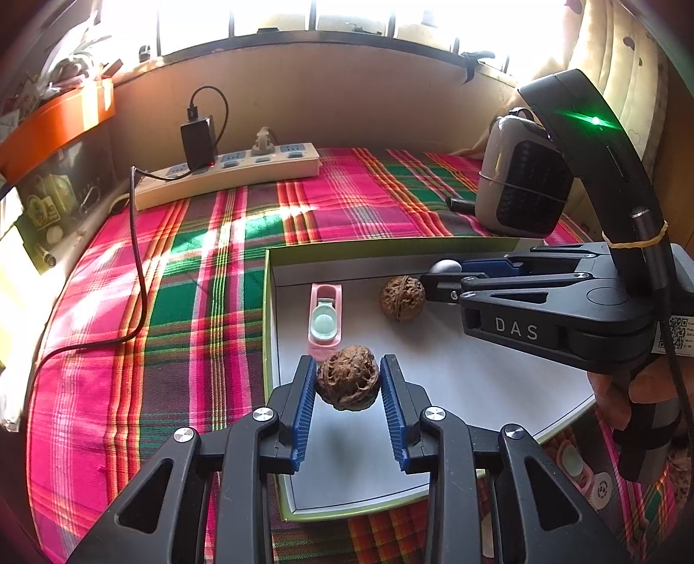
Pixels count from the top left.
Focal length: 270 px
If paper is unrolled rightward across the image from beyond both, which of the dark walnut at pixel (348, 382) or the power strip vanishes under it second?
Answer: the dark walnut
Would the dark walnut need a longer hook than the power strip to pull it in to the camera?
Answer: no
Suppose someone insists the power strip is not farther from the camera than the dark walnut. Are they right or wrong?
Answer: wrong
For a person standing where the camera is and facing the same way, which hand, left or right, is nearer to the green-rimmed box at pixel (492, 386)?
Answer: right
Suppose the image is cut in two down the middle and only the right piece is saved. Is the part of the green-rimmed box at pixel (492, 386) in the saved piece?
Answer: yes
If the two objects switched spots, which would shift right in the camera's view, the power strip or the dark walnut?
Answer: the power strip
